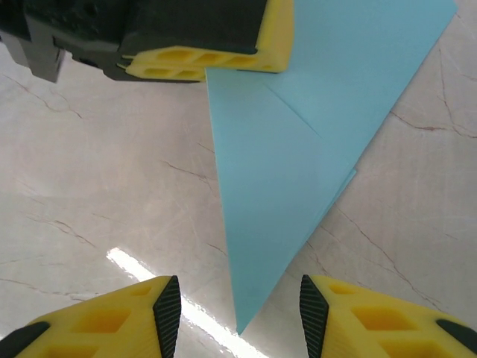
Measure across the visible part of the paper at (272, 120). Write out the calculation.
True size ≈ 8.2 cm
Edges: (207, 79), (352, 170)
Apparent size = √((352 − 207)² + (170 − 79)²) = 171 px
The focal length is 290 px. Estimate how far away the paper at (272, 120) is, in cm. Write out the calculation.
Distance = focal length × true size ÷ apparent size = 290 × 8.2 ÷ 171 = 13.9 cm
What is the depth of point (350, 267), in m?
0.137
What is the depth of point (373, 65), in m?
0.150
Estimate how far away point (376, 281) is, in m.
0.134
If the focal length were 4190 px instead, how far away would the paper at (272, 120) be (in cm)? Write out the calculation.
Distance = focal length × true size ÷ apparent size = 4190 × 8.2 ÷ 171 = 200.9 cm
